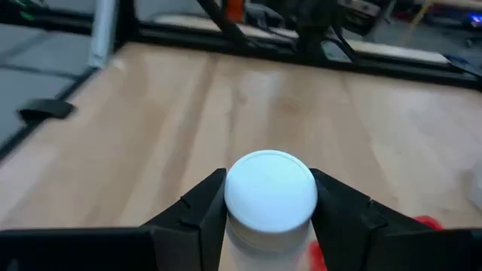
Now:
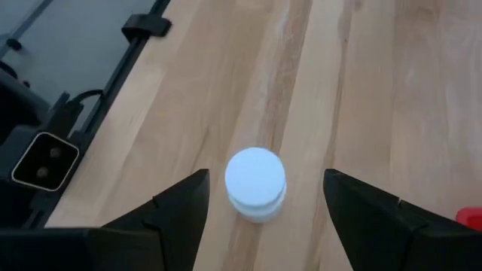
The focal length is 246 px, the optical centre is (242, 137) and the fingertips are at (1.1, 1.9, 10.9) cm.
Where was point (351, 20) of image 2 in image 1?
[238, 112]
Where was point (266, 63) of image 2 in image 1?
[165, 143]
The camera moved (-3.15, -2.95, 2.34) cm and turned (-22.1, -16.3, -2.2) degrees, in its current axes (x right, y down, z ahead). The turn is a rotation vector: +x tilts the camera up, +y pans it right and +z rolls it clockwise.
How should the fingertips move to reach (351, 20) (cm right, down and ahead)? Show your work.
Same point in image 1: (238, 112)
Lens distortion: small
Corrected for the turn = (238, 112) rotated by (22.1, 16.3, 2.2) degrees = (318, 4)
Shift in x = 318 - 351 = -33 px
Pixels from centre = 318 - 242 = 76 px
Depth = (focal length * move right - pixels from centre * move ahead) / shift = (246 * (-3.15) - 76 * 2.34) / (-33) = (-774.9 - 177.84) / (-33) = -952.74 / (-33) = 28.9 cm
Right of the camera ≈ 12.9 cm
Down from the camera ≈ -13.9 cm
From the fingertips = (right, down, depth) - fingertips = (12.9, -13.9, 28.9) - (1.1, 1.9, 10.9) = (11.8, -15.8, 18.0) cm
Is that point where the fingertips would close? no
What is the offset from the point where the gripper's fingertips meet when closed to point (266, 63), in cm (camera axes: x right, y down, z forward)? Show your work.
Same point in image 1: (165, 143)
Lens distortion: small
Corrected for the turn = (165, 143) rotated by (22.1, 16.3, 2.2) degrees = (237, 44)
Shift in x = 237 - 266 = -29 px
Pixels from centre = 237 - 242 = -5 px
Depth = (focal length * move right - pixels from centre * move ahead) / shift = (246 * (-3.15) - (-5) * 2.34) / (-29) = (-774.9 - (-11.7)) / (-29) = -763.2 / (-29) = 26.3 cm
Right of the camera = (x - centre x) * depth / focal length = (266 - 242) * 26.3 / 246 = 2.6 cm
Down from the camera = (y - centre y) * depth / focal length = (63 - 137) * 26.3 / 246 = -7.9 cm
From the fingertips = (right, down, depth) - fingertips = (2.6, -7.9, 26.3) - (1.1, 1.9, 10.9) = (1.5, -9.8, 15.4) cm
Is that point where the fingertips would close? no
